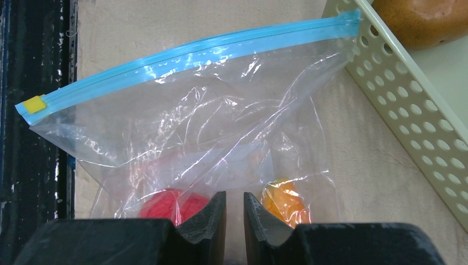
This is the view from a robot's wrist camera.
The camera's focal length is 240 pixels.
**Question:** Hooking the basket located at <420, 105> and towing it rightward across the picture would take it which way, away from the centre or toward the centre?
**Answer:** Away from the centre

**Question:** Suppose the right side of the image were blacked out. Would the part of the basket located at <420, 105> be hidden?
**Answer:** Yes

